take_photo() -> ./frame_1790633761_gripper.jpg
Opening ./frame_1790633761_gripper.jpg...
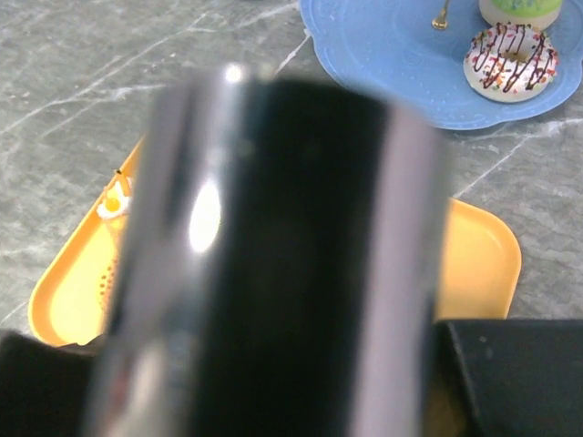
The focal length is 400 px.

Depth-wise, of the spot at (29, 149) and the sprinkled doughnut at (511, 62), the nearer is the sprinkled doughnut at (511, 62).
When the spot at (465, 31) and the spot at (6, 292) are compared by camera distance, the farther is the spot at (465, 31).
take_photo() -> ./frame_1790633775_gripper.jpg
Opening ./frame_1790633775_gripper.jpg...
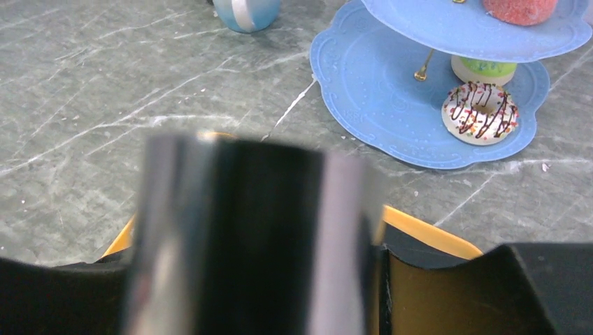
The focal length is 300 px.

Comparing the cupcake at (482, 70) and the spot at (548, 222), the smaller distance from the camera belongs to the spot at (548, 222).
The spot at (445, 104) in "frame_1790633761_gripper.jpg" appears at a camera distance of 13.1 inches.
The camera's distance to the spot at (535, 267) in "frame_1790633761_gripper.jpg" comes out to 11.1 inches.
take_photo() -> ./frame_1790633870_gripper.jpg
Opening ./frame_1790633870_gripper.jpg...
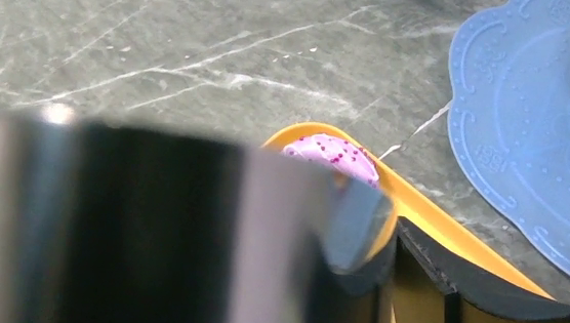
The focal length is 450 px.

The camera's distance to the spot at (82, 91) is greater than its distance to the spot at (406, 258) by 9.4 inches.
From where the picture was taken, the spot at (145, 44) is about 13.9 inches away.
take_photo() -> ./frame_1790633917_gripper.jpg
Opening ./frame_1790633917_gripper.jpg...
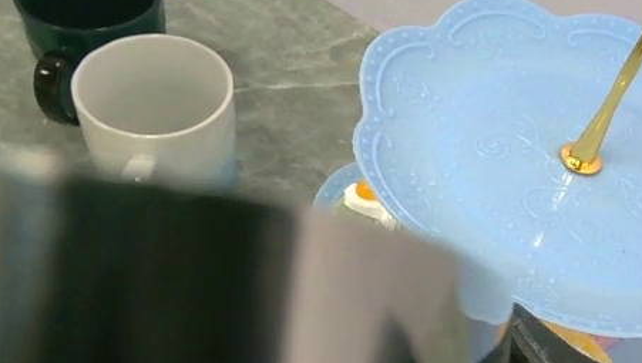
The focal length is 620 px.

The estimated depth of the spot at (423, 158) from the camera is 7.6 inches.
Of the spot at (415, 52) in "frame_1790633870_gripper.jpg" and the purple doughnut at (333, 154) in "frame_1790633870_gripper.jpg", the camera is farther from the spot at (415, 52) in "frame_1790633870_gripper.jpg".
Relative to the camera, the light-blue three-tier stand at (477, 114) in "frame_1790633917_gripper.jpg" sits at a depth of 8.2 inches.
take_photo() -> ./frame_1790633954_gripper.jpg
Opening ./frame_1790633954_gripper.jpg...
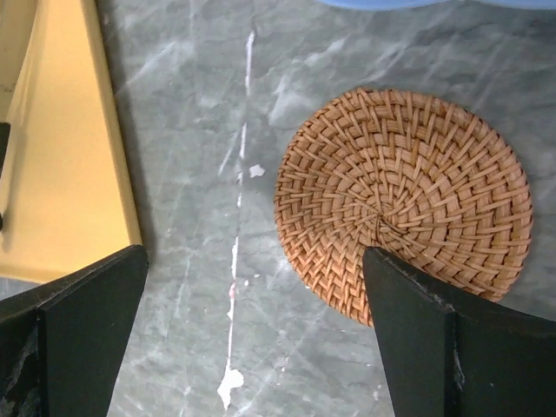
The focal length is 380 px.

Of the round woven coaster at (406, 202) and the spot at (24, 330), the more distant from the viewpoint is the round woven coaster at (406, 202).
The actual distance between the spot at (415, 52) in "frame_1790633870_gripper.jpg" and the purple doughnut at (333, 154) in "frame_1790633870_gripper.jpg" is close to 5.0 inches.
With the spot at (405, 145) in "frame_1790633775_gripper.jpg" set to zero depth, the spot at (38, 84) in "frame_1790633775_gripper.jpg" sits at 2.0 inches.
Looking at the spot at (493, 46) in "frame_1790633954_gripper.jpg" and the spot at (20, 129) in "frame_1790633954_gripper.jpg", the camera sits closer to the spot at (493, 46) in "frame_1790633954_gripper.jpg".
